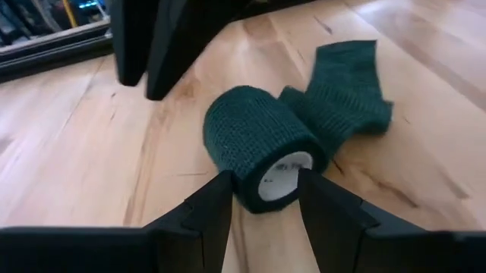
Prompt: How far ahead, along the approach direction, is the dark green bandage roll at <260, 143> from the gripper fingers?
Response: 0.2 inches

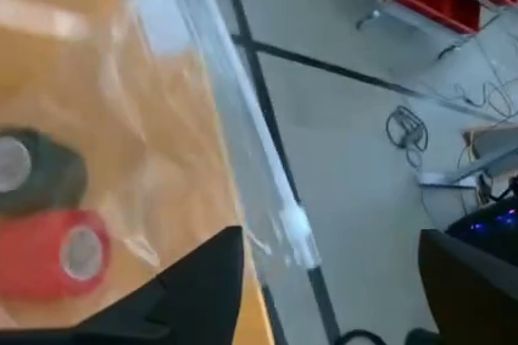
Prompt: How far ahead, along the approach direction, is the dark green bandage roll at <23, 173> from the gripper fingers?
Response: 4.2 inches

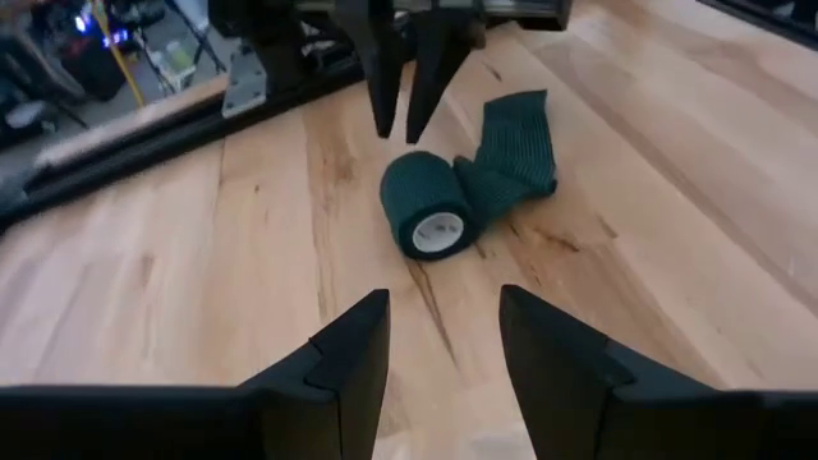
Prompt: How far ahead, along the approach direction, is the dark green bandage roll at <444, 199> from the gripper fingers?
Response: 5.2 inches

